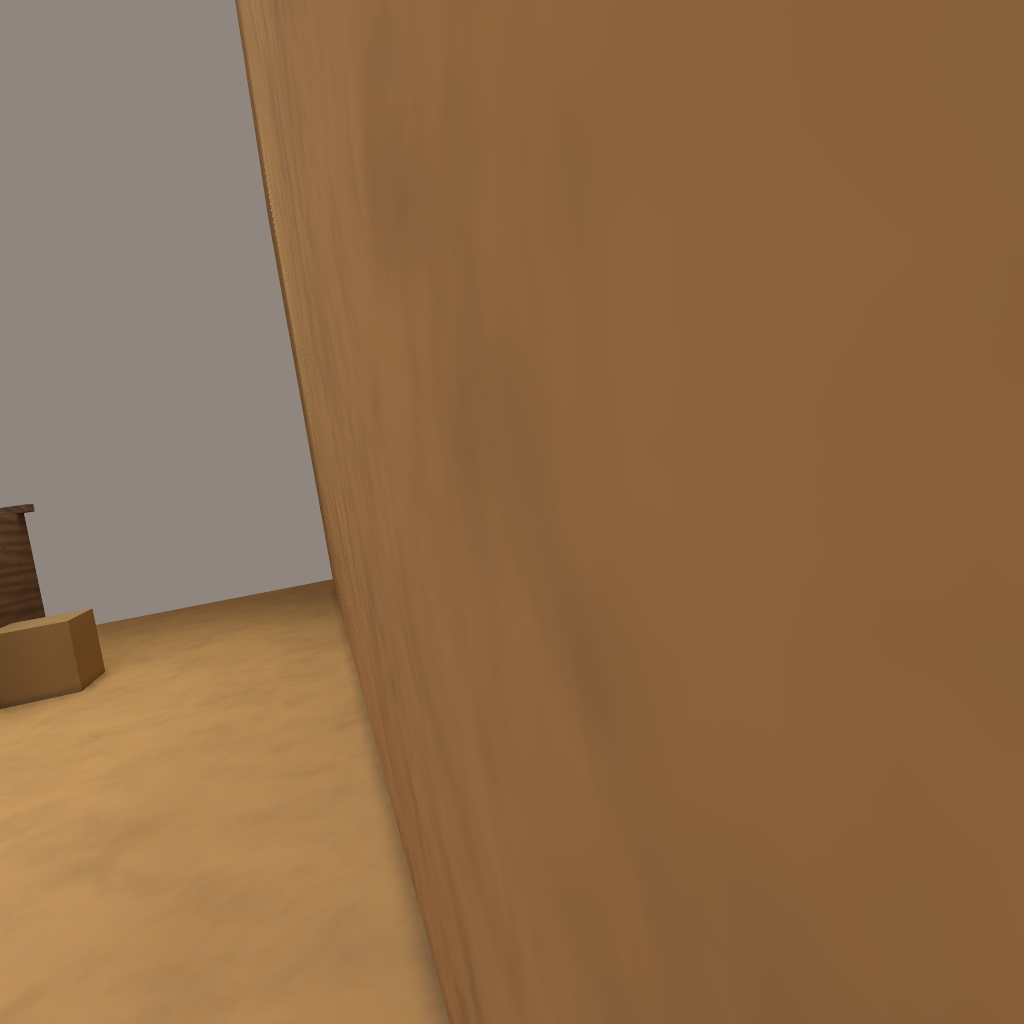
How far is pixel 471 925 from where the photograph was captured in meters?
0.45

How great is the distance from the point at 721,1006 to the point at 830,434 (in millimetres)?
107

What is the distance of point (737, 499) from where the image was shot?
89 mm

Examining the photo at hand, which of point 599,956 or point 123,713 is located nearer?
point 599,956

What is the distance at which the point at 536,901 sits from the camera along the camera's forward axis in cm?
24.7

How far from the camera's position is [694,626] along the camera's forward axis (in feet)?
0.34

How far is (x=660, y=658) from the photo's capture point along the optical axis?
0.12m

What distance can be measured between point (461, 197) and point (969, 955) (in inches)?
7.34

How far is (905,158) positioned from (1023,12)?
0.01m

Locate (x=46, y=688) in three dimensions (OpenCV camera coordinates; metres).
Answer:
(-2.024, 0.767, 2.907)

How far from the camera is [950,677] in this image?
0.06 m

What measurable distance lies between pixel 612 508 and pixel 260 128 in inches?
109.99

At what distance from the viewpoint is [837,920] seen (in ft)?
0.28

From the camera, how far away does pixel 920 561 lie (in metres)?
0.06

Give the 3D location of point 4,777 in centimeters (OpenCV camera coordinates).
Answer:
(-152.4, 79.7, 200.8)

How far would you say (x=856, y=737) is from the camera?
2.96 inches

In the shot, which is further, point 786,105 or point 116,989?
point 116,989

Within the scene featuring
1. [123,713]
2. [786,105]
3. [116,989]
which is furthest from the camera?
[123,713]

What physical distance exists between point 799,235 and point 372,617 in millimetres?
916

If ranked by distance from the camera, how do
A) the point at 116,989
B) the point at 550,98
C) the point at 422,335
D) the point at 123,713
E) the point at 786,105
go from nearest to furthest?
the point at 786,105 < the point at 550,98 < the point at 422,335 < the point at 116,989 < the point at 123,713

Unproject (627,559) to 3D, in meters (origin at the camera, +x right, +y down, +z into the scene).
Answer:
(0.021, 0.009, 0.124)

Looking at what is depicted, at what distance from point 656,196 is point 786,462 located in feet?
0.14

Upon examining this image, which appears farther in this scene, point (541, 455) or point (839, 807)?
point (541, 455)
